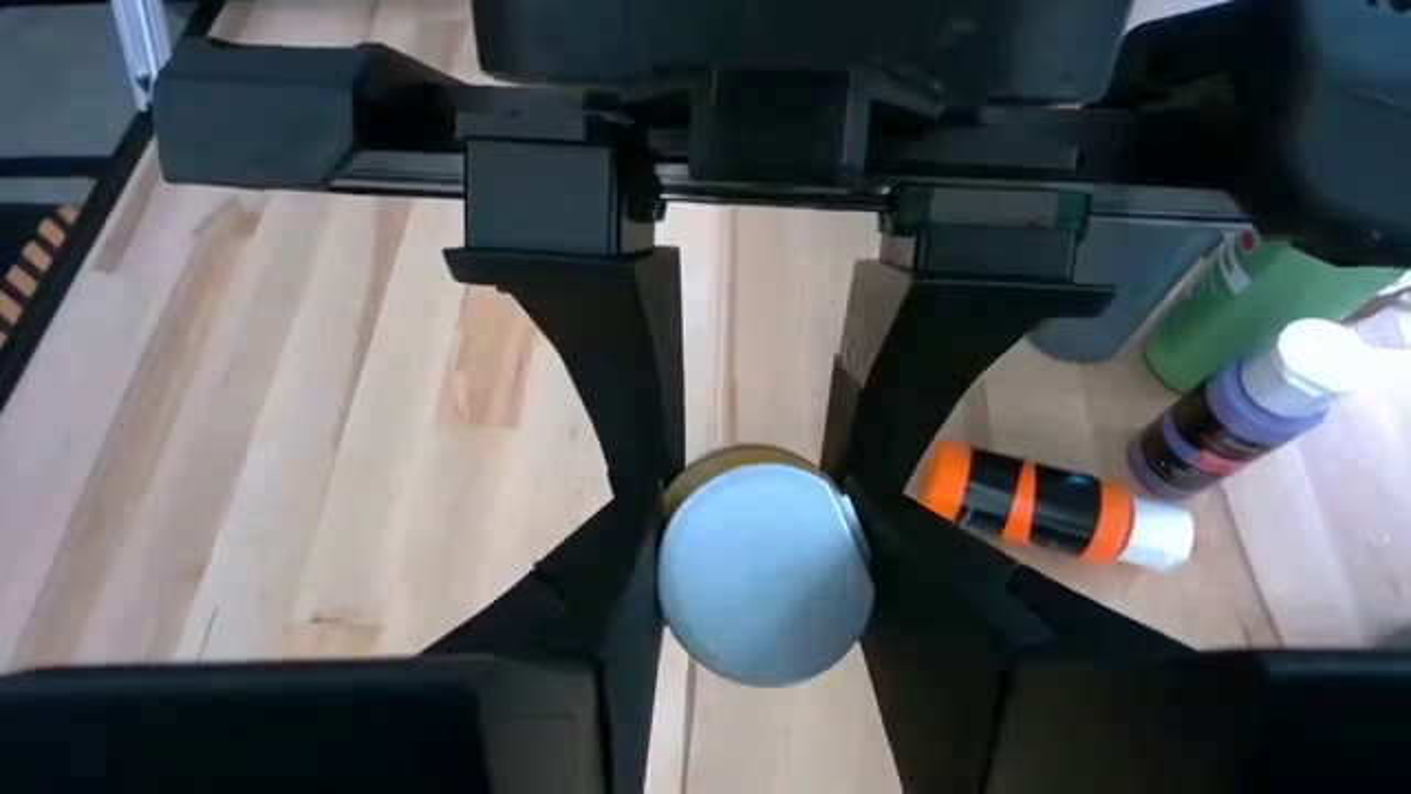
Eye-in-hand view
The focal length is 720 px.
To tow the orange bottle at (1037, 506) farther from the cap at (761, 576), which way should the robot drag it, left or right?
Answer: right
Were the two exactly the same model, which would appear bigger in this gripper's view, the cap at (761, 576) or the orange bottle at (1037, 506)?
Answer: the cap
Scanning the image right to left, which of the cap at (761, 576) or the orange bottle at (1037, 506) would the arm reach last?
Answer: the cap
